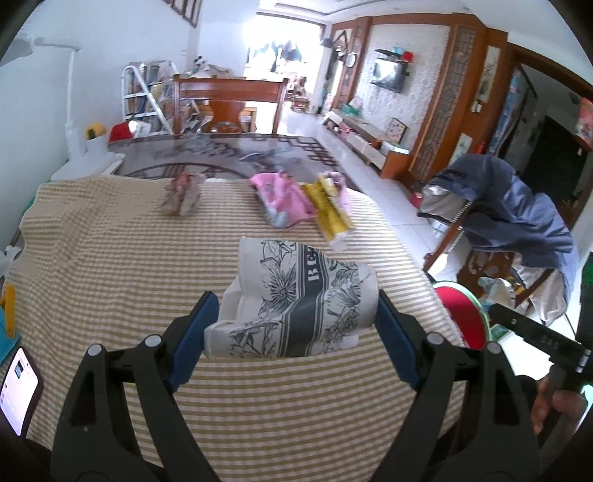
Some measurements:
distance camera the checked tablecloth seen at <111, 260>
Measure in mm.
It's 260 millimetres away.
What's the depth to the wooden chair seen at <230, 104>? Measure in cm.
The wooden chair seen at <230, 104> sits about 70.0 centimetres away.
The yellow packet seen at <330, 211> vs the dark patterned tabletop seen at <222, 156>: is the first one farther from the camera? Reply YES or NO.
NO
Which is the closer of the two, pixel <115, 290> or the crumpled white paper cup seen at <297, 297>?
The crumpled white paper cup seen at <297, 297> is in front.
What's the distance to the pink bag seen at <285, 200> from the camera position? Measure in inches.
It's about 13.5 inches away.
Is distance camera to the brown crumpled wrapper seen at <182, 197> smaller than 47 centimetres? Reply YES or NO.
YES
